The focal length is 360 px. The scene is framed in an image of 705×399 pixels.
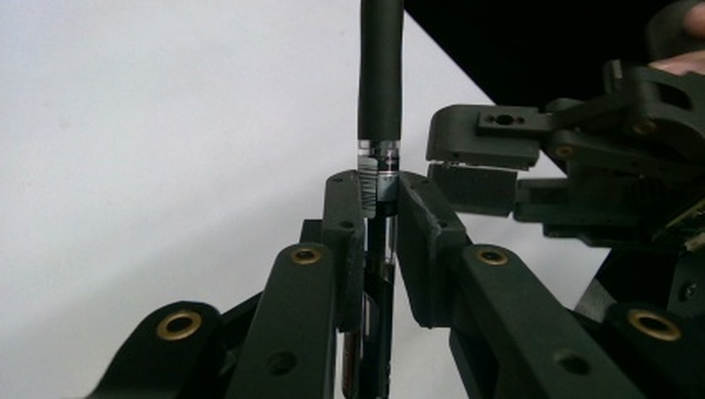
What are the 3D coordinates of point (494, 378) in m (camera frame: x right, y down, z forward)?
(0.026, 0.033, 0.065)

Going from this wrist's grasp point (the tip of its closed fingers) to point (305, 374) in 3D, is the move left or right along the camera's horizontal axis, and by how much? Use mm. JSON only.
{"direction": "left", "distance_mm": 16}

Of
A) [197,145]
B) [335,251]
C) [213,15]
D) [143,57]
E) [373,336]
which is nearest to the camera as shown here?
[335,251]

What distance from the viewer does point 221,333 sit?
0.204ft

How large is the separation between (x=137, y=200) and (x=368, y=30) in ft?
0.682

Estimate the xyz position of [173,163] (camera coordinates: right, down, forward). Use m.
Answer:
(-0.131, -0.027, 0.264)

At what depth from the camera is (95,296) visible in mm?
206

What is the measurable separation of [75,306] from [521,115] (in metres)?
0.245

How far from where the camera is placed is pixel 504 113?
0.449 ft

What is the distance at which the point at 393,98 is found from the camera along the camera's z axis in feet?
0.344

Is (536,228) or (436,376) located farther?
(536,228)

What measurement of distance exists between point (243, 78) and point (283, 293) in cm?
30.8

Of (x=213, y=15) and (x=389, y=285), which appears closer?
(x=389, y=285)

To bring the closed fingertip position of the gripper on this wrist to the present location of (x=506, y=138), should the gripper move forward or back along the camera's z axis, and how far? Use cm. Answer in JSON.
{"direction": "forward", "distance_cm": 2.5}

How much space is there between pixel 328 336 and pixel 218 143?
0.860 ft

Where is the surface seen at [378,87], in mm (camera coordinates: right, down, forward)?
(7, -32, 104)

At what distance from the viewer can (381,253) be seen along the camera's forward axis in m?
0.106

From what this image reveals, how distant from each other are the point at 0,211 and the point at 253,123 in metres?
0.172

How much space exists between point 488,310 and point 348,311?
3.2 cm

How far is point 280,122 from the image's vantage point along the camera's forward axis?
1.052 ft

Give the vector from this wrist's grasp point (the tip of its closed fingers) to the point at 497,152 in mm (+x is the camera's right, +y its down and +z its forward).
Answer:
(44, -20, 22)

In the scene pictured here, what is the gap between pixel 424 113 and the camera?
0.408 m

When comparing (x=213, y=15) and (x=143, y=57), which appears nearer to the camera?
(x=143, y=57)

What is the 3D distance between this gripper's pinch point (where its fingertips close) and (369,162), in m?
0.015

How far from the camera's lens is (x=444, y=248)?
0.265 feet

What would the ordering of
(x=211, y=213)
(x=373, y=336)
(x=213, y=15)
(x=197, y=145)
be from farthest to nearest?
(x=213, y=15) > (x=197, y=145) > (x=211, y=213) > (x=373, y=336)

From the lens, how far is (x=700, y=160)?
0.114 meters
